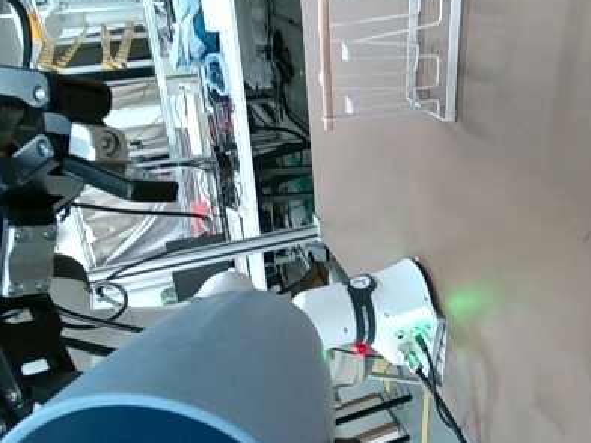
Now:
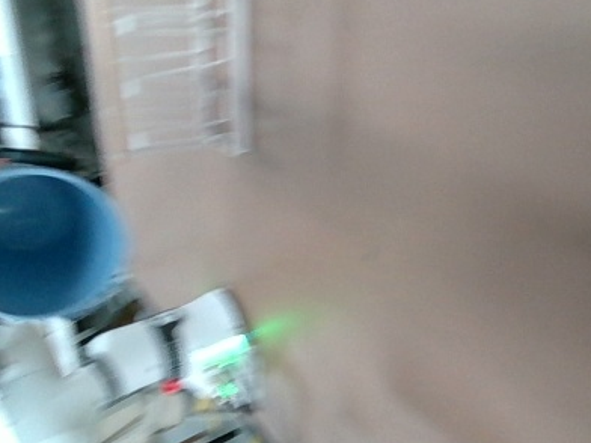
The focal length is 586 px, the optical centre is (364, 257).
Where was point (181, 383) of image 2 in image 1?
[371, 347]
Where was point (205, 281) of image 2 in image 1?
[398, 249]
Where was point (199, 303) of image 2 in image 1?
[392, 271]
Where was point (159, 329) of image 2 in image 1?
[354, 293]
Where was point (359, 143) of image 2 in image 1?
[584, 111]
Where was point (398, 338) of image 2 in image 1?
out of view
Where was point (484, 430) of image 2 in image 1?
out of view
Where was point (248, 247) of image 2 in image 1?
[444, 219]
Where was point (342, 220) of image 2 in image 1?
[555, 196]
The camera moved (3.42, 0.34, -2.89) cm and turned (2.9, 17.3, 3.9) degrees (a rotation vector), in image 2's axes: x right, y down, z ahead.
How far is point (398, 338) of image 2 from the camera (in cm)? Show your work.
Same point in image 1: out of view, so can't triangulate
Depth ≈ 72.9 cm
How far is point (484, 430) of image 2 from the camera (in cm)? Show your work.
Same point in image 1: out of view, so can't triangulate
Depth ≈ 64.8 cm
